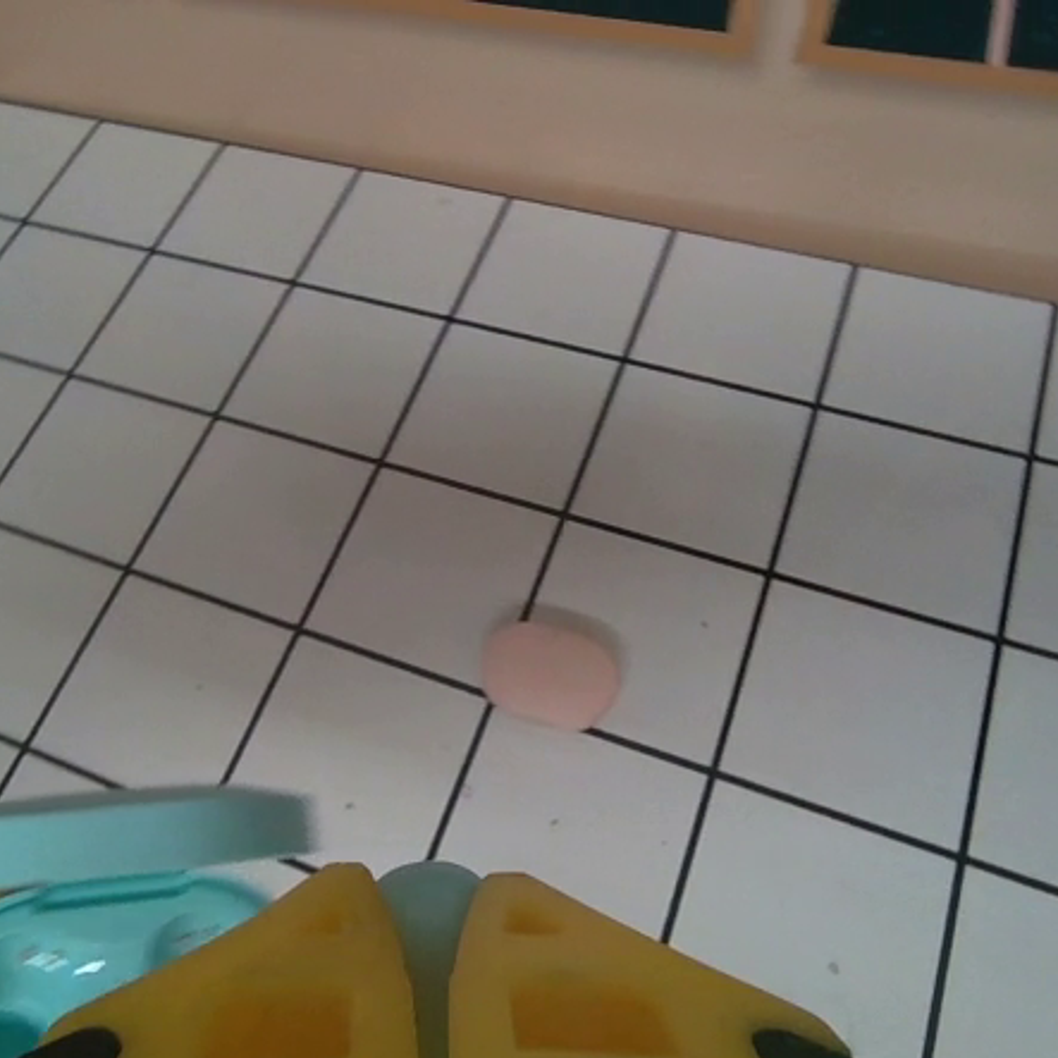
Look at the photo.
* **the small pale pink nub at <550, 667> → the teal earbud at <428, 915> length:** 34.5 centimetres
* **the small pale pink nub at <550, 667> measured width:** 6.2 centimetres
